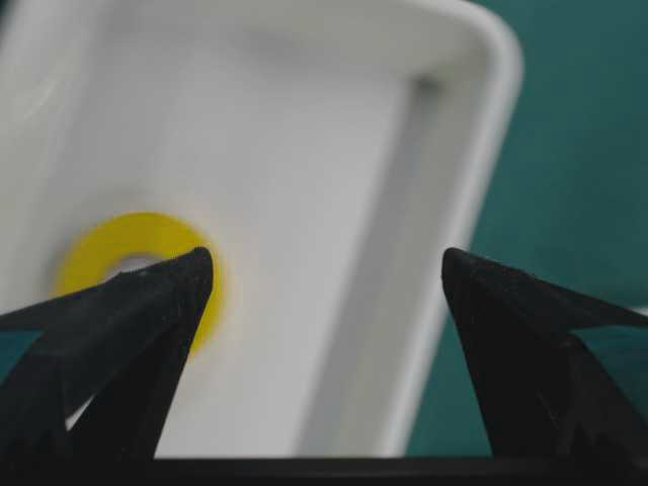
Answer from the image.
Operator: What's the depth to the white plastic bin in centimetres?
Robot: 31.9
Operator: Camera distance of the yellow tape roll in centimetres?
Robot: 29.1
